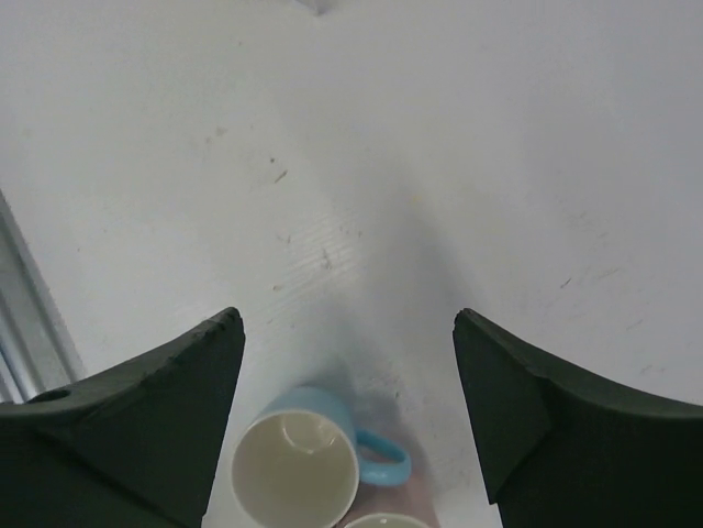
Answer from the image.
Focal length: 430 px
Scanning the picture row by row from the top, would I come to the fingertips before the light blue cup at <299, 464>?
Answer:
Yep
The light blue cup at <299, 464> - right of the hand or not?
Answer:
Nope
